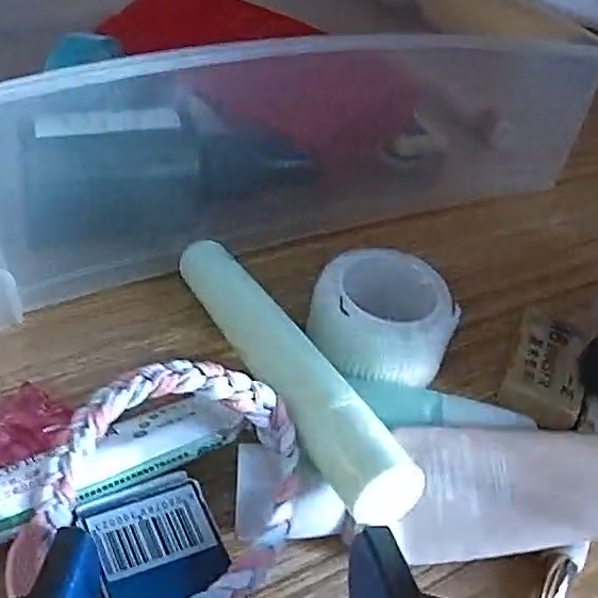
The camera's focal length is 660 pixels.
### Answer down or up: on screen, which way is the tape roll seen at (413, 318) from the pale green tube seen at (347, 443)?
up

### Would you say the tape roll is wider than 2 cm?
yes

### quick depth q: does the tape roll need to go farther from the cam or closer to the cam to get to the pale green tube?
closer

